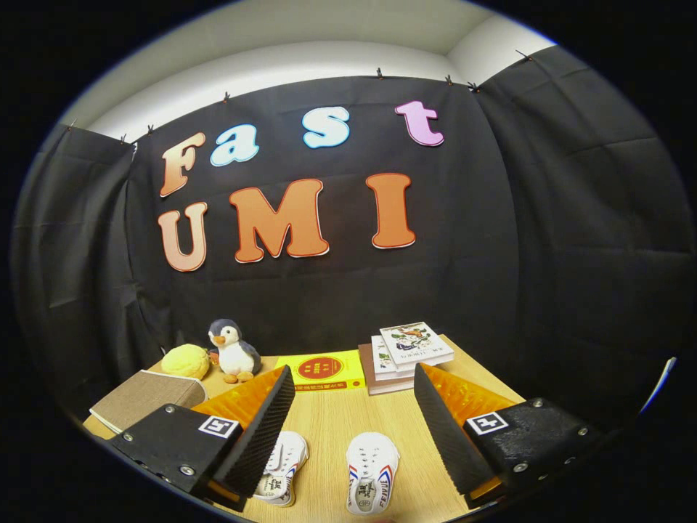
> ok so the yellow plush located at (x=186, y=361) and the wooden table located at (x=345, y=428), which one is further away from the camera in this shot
The yellow plush, by depth.
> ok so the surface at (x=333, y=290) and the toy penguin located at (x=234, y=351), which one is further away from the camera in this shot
The surface at (x=333, y=290), by depth.
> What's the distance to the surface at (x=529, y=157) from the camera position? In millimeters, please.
Its depth is about 662 mm.
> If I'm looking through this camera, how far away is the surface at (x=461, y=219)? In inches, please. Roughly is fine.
33 in, roughly.
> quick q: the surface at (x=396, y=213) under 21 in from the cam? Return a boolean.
False
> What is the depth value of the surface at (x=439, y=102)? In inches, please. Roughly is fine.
Roughly 31 in.
